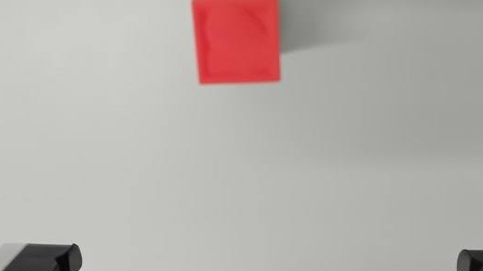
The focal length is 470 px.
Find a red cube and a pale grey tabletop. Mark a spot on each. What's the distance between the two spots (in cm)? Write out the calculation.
Red cube: pixel (237, 38), depth: about 30.4 cm
Pale grey tabletop: pixel (272, 191), depth: about 45.2 cm
Difference in the image plane: about 11.8 cm
Depth difference = 45.2 - 30.4 = 14.8 cm
Straight-line distance = sqrt(difference in the image plane^2 + depth difference^2) = sqrt(11.8^2 + 14.8^2) = 18.9 cm
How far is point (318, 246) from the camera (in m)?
0.473
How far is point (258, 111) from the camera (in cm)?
42.7
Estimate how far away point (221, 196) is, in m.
0.453
